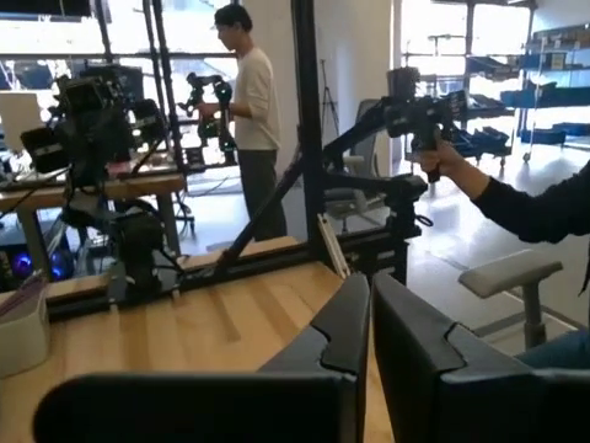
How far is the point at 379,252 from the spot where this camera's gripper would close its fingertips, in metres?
0.87

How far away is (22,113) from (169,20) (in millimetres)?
2714

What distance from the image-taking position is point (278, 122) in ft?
8.16

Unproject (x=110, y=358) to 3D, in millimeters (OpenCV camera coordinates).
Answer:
(-276, 206, 623)

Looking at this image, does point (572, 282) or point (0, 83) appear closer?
point (572, 282)

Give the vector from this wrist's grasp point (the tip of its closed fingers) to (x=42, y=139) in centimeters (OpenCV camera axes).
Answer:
(-37.8, -13.6, 49.2)

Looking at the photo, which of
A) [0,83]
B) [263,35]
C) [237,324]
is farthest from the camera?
[0,83]

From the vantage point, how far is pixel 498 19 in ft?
15.60

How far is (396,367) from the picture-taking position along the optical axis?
77 mm

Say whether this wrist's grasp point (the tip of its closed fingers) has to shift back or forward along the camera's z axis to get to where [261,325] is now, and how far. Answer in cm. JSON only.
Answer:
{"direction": "forward", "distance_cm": 56.4}

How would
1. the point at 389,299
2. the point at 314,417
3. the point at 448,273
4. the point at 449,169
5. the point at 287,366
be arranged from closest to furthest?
1. the point at 314,417
2. the point at 287,366
3. the point at 389,299
4. the point at 449,169
5. the point at 448,273

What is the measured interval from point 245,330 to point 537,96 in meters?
5.67

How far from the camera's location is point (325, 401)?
35mm

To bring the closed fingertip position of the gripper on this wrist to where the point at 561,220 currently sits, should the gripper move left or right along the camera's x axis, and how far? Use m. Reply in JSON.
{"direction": "right", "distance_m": 0.507}

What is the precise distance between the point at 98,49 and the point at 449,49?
3998 mm

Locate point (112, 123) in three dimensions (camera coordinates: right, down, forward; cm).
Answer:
(-27.1, -14.6, 62.3)

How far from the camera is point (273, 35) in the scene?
3527 millimetres

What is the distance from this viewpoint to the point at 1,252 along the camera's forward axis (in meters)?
2.31

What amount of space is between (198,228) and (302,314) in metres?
3.01

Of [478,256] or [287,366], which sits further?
[478,256]

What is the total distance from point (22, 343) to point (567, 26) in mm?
6107

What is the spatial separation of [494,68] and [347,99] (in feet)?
7.18

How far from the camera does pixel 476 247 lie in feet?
9.74

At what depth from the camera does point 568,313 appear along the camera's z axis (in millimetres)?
2052

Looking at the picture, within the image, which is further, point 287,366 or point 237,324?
point 237,324

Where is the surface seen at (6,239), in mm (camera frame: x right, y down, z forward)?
(-1614, 102, 2392)

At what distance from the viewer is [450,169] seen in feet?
2.46
